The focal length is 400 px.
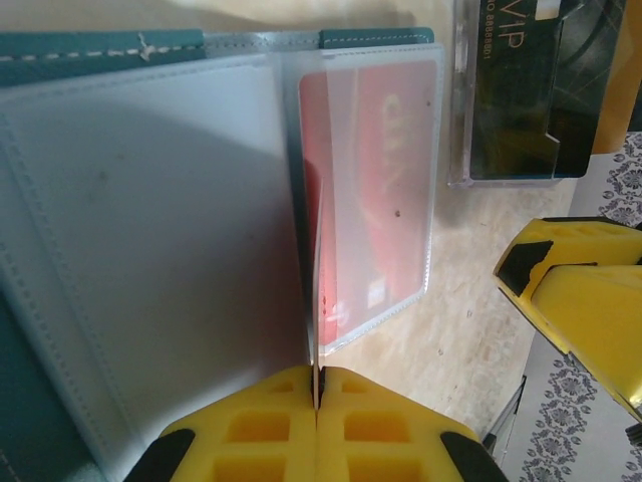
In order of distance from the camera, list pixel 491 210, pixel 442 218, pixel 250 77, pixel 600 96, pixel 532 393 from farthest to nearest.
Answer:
pixel 532 393
pixel 491 210
pixel 442 218
pixel 600 96
pixel 250 77

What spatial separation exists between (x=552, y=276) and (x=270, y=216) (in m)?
0.091

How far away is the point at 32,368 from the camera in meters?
0.066

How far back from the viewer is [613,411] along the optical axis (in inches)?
25.16

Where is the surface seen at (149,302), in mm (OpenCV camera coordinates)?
(-33, 12, 79)

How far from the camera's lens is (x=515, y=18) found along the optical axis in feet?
0.542

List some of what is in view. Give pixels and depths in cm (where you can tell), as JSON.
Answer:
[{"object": "dark card", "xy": [522, 80], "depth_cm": 17.6}, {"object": "teal card holder", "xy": [150, 221], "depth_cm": 7.5}, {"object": "reddish card", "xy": [376, 191], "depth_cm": 12.4}, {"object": "clear tray", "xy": [463, 110]}]

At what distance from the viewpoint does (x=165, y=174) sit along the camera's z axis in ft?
0.245

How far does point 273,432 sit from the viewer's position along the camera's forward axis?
71 mm

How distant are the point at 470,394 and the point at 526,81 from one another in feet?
1.022

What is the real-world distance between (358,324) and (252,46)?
9.5 cm

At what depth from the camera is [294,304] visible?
0.107 metres

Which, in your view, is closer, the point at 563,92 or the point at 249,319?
the point at 249,319

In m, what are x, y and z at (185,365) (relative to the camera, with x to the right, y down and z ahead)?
(-0.029, 0.027, 0.088)

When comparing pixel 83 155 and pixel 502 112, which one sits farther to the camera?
pixel 502 112

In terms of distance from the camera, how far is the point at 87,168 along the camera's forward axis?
0.064 meters

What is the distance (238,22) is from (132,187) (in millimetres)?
48

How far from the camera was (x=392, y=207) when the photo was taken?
0.133 meters
